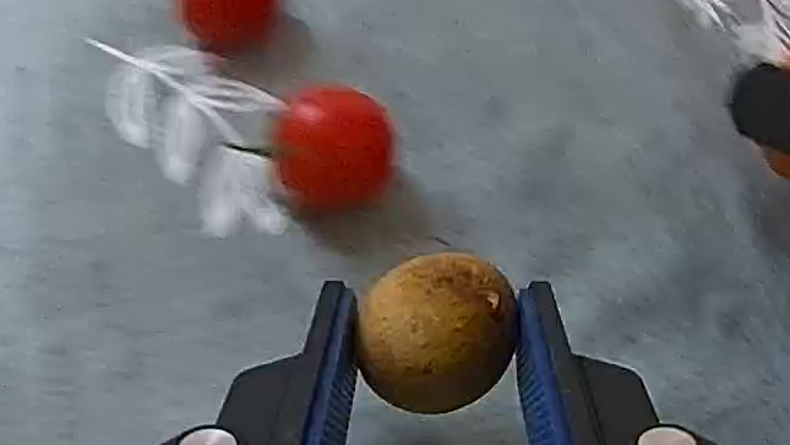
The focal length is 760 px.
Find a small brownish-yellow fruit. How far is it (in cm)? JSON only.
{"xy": [435, 324], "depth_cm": 10.4}
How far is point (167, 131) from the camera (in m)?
0.174
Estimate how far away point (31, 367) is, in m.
0.130
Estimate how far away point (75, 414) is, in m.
0.125
